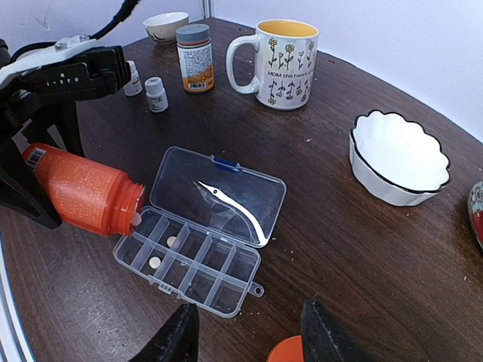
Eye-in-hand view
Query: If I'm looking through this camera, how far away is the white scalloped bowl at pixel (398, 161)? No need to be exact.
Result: About 298 millimetres.
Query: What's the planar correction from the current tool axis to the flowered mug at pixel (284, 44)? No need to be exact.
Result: Slide 46 millimetres right and 125 millimetres up.
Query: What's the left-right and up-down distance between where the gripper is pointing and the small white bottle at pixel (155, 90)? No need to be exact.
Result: About 135 millimetres left and 69 millimetres up.
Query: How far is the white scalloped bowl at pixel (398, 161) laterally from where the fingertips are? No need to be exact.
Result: 200 millimetres right, roughly.
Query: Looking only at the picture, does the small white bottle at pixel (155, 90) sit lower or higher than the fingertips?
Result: The small white bottle at pixel (155, 90) is higher in the picture.
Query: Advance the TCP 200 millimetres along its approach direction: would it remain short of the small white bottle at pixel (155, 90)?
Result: Yes.
